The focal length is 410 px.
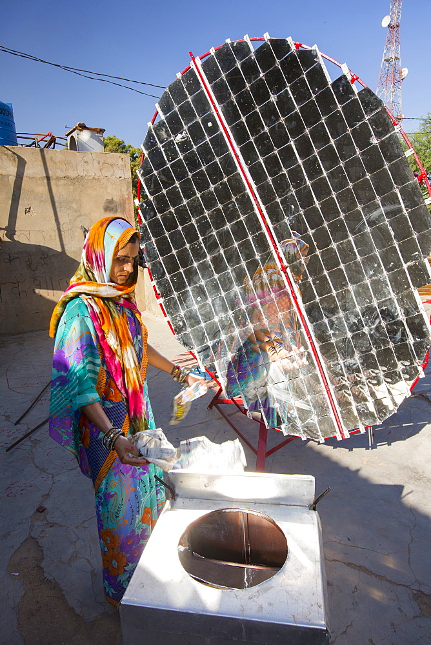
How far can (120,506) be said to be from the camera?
1.92 m

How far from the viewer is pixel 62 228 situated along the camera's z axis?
9227 mm

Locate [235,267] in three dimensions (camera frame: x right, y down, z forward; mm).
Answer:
(134, -376, 2785)

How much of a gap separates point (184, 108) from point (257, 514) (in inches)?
99.5

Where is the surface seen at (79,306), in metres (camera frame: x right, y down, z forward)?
(-0.60, -0.07, 1.82)

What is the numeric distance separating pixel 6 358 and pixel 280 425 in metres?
6.27

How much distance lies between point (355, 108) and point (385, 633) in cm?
278

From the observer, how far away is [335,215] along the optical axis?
8.13 ft

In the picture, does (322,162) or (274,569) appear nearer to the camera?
(274,569)

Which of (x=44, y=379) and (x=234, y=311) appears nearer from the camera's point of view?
(x=234, y=311)

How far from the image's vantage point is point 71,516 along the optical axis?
2.97 m

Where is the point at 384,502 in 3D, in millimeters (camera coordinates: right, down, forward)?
(1229, 1309, 2965)

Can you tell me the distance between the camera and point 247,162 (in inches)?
104

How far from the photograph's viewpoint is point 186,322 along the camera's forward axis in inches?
116

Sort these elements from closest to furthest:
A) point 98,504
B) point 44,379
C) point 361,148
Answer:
point 98,504 → point 361,148 → point 44,379

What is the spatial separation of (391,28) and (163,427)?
44379 millimetres

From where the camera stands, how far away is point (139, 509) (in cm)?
199

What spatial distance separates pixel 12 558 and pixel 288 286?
8.19ft

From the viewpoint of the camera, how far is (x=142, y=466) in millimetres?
2037

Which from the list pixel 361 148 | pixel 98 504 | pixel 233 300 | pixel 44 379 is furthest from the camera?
pixel 44 379

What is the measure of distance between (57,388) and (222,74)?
2.16 metres

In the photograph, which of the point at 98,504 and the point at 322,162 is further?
the point at 322,162

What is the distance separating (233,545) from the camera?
1.62m
